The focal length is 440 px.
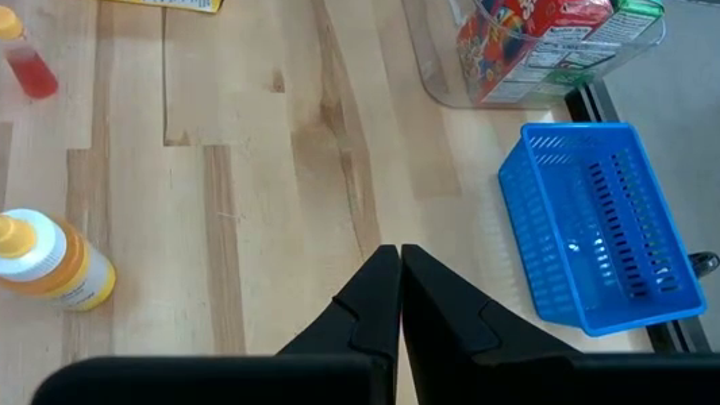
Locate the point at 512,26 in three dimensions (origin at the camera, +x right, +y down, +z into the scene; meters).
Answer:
(0.114, -0.132, 0.324)

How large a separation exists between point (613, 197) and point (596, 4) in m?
0.163

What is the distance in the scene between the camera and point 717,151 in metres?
1.480

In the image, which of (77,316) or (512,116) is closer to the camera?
(77,316)

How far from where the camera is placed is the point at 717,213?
1.373 m

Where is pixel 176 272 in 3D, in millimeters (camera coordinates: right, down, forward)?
(-115, 43, 277)

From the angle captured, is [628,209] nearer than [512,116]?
Yes

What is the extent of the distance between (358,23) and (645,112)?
1438mm

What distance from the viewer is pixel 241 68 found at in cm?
33.9

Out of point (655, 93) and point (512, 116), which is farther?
point (655, 93)

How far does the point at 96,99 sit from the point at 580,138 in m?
0.363

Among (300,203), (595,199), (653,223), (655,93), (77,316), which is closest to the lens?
(77,316)

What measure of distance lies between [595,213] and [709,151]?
1.484 meters

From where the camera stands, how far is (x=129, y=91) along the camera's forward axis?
30.8 cm

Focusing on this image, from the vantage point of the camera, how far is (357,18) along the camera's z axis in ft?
1.279

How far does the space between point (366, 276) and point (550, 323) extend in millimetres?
297

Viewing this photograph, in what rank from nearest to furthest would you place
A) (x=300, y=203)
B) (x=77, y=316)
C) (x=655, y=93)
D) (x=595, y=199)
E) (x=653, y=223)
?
(x=77, y=316)
(x=300, y=203)
(x=653, y=223)
(x=595, y=199)
(x=655, y=93)

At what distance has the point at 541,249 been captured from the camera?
321 mm

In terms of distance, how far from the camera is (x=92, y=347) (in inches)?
9.88

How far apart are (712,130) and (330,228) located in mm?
1765

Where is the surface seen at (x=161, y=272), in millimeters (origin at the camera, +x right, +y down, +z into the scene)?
(-123, 43, 274)

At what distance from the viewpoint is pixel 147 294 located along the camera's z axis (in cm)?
26.8

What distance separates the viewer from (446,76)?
0.395m
